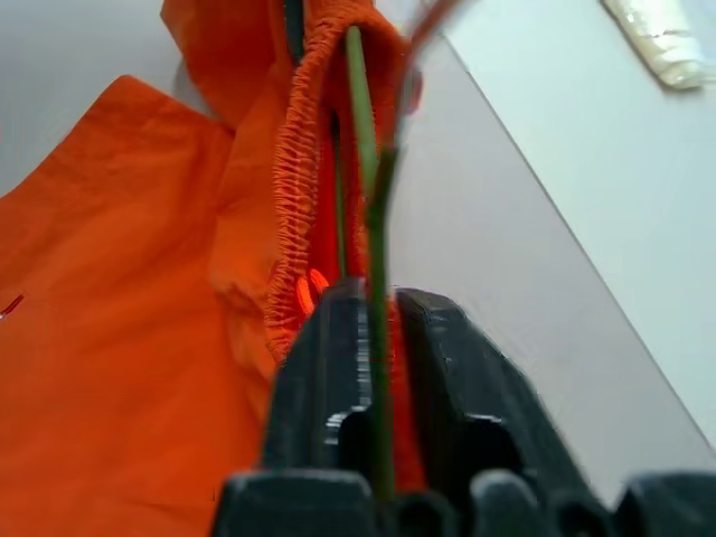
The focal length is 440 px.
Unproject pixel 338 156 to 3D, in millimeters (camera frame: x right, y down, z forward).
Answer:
(-5, -32, 128)

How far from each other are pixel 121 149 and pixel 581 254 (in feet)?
1.047

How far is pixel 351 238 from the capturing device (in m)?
0.123

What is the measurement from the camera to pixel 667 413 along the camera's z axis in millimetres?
303

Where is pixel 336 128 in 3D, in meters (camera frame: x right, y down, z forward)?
(-0.005, -0.040, 0.127)

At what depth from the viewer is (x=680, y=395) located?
0.312 metres

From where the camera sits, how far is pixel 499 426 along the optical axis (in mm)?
61

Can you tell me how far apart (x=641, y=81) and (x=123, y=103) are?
0.470 metres

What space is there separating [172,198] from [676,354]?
14.22 inches

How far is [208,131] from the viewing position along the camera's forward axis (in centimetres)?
25.0

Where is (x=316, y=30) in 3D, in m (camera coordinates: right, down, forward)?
(-0.010, -0.062, 0.116)

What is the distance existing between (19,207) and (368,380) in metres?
0.232

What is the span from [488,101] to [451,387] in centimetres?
35.7

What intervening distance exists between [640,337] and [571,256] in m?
0.076

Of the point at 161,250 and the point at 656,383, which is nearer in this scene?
the point at 161,250

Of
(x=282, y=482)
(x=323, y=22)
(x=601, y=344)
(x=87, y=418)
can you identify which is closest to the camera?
(x=282, y=482)

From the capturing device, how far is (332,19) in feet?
0.373

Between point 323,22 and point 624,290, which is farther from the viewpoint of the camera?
point 624,290

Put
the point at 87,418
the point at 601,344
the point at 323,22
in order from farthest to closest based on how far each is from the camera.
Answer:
the point at 601,344 > the point at 87,418 > the point at 323,22

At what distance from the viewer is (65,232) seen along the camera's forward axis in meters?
0.220

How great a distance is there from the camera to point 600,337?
1.021 feet

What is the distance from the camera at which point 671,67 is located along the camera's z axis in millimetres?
430

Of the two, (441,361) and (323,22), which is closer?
(441,361)
